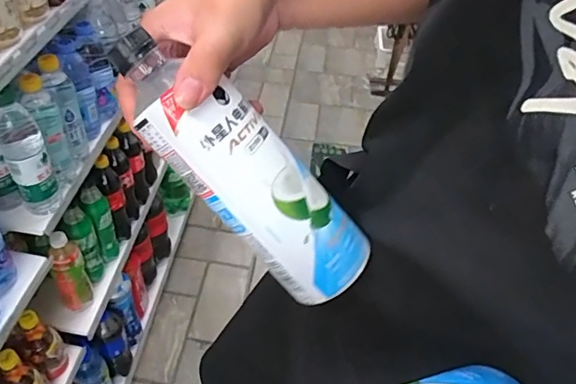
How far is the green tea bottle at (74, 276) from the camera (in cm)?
99.9
